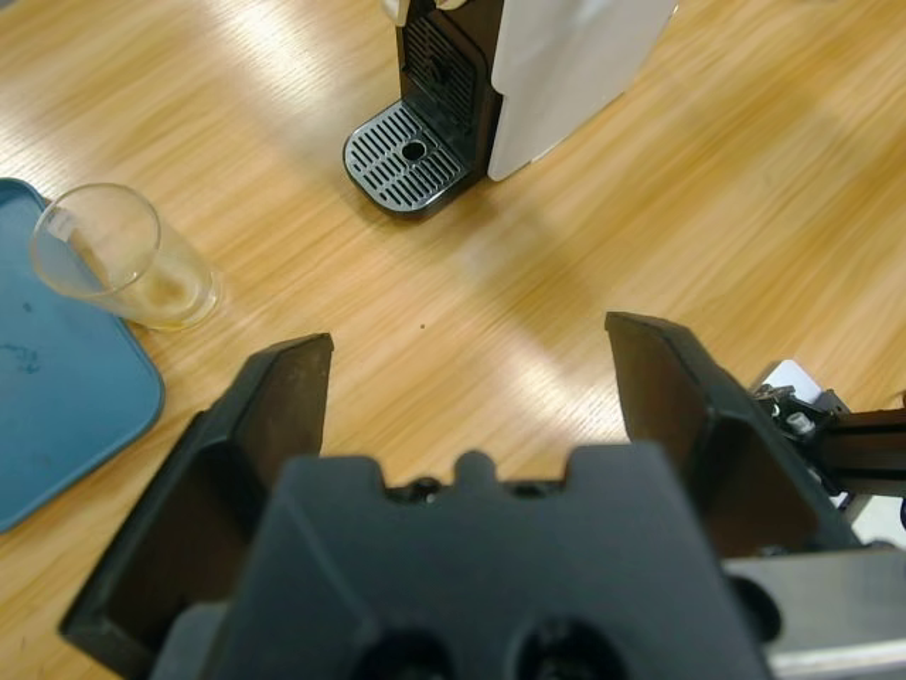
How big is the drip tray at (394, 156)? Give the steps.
Real span: about 8.5 cm
Edges: (363, 125), (439, 201)
Apparent span = sqrt((439 - 363)^2 + (201 - 125)^2) = 107 px
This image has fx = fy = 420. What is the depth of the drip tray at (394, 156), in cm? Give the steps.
Distance = focal length * real span / apparent span = 420 * 8.5 / 107 = 33.4 cm
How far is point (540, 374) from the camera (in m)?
0.333
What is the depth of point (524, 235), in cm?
35.4
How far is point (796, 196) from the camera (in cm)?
38.8
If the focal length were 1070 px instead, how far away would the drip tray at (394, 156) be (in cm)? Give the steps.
Distance = focal length * real span / apparent span = 1070 * 8.5 / 107 = 85.0 cm
